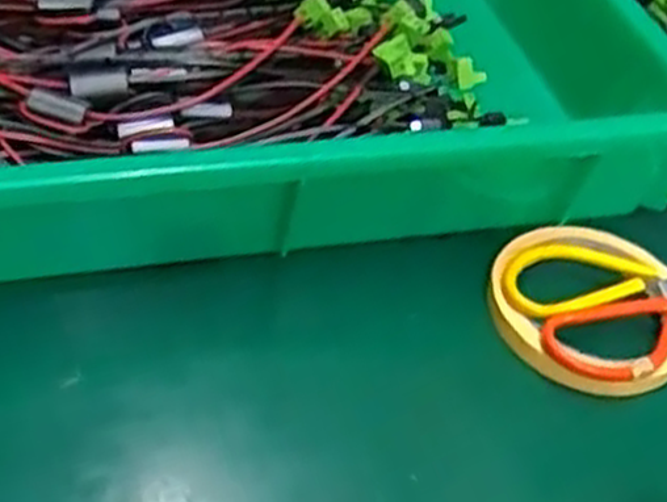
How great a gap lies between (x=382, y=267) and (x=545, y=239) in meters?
0.083

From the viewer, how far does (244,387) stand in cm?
43.8

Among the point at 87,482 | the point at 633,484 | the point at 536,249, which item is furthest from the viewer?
the point at 536,249

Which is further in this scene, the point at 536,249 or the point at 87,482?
the point at 536,249

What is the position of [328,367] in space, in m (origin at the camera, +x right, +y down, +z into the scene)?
(-0.002, 0.052, 0.452)

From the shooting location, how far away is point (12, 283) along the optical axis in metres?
0.458

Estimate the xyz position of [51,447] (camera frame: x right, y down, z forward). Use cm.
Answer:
(-11.5, 8.1, 40.4)

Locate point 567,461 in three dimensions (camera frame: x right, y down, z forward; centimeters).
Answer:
(10.1, 9.1, 44.6)

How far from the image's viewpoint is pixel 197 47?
0.518 m

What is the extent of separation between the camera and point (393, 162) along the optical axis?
45.9cm

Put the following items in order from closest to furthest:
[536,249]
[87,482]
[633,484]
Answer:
[87,482]
[633,484]
[536,249]

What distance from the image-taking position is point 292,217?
18.59 inches

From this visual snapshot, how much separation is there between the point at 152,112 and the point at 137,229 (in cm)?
6.7

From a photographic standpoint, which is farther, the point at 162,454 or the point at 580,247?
the point at 580,247

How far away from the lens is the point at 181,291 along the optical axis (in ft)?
1.540

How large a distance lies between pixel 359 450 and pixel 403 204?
0.419 feet

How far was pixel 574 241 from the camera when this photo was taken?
0.518 metres

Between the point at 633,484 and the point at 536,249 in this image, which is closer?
the point at 633,484

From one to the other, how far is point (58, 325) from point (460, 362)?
0.185m

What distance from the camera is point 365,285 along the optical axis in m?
0.490

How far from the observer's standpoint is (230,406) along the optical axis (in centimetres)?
43.0

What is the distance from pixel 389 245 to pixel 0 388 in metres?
0.203

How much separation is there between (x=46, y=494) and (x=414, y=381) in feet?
0.554
